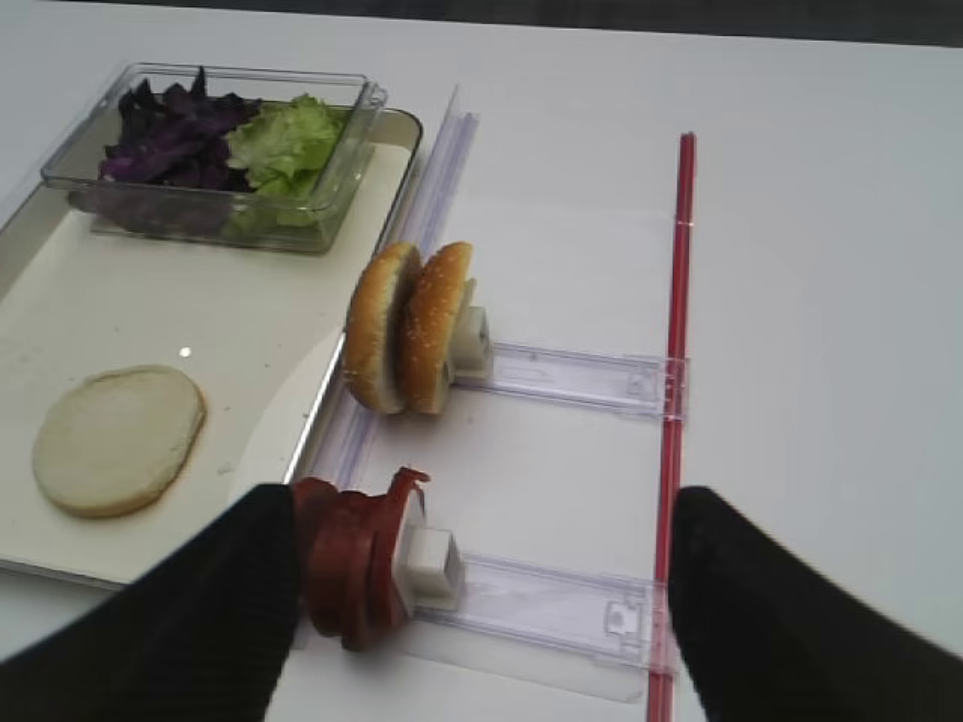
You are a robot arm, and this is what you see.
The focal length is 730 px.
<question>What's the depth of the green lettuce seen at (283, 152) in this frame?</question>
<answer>49.7 centimeters.</answer>
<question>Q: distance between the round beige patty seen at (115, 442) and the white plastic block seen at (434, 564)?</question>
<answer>19.4 centimeters.</answer>
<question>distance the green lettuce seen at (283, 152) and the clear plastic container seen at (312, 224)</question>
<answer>7.0 centimeters.</answer>
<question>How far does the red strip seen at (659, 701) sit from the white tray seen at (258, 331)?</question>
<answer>29.5 centimeters.</answer>
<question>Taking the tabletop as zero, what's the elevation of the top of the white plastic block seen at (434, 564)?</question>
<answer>4.2 centimeters.</answer>
